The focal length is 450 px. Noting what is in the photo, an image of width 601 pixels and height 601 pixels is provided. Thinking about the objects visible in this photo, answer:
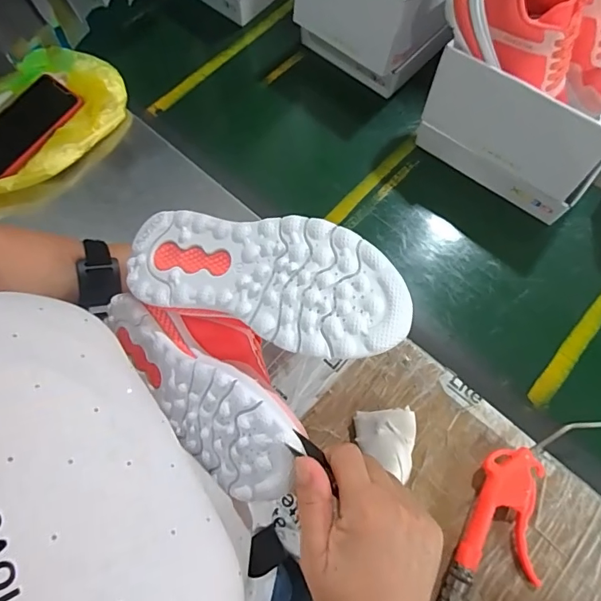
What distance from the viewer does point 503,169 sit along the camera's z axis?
1.980ft

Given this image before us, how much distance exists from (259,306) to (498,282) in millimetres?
426

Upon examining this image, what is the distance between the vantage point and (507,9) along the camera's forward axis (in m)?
0.496

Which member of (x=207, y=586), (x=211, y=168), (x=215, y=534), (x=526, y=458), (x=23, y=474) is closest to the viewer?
(x=23, y=474)

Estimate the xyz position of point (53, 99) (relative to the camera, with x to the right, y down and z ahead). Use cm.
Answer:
(-37.6, -30.8, 68.0)

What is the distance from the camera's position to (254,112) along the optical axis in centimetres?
73.0

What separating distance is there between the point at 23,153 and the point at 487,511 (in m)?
0.758

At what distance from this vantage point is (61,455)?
8.20 inches

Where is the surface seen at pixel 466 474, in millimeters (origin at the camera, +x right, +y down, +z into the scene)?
(184, 192, 507)

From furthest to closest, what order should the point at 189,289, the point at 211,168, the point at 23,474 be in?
the point at 211,168
the point at 189,289
the point at 23,474

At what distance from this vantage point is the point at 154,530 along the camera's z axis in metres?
0.220

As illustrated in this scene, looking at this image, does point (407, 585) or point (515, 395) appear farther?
point (515, 395)

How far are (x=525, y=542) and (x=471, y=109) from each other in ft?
1.664

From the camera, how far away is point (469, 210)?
672mm

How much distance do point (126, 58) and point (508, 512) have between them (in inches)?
35.95

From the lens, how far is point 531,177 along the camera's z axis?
0.592 meters

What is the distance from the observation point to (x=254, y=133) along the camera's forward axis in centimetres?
72.2

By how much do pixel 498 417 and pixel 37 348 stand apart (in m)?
0.480

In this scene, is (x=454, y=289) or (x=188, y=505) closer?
(x=188, y=505)

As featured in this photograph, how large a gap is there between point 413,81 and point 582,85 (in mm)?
235

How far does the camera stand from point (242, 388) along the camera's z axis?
297 millimetres

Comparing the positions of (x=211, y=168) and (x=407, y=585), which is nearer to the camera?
(x=407, y=585)

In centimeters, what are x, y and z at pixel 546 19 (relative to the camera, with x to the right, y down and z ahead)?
(27.6, -31.5, 49.5)
